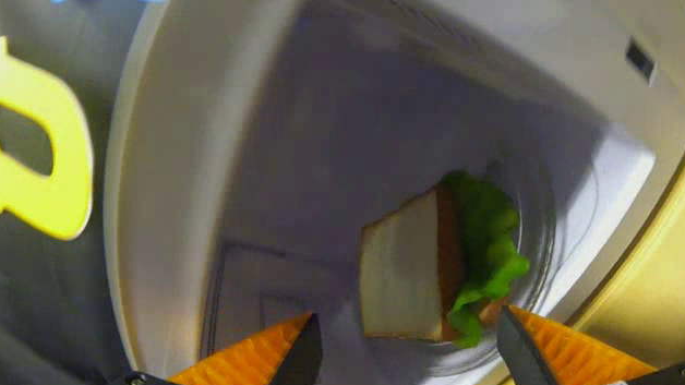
Input: Guess how far pixel x=133, y=23 is from the lens.
Output: 31.8 cm
Input: What's the camera depth reading for pixel x=268, y=240?
Output: 40.3 cm
Input: Of pixel x=657, y=239 and pixel x=264, y=120, which is a longer way from the camera?
Output: pixel x=264, y=120
Input: What's the distance to pixel x=360, y=168 from the camera position?
Output: 40.2 cm
Input: What's the camera's distance to pixel x=580, y=361?
Output: 8.4 cm
Input: So how far away from us is pixel x=308, y=127 in this picture?
Output: 36.7 cm
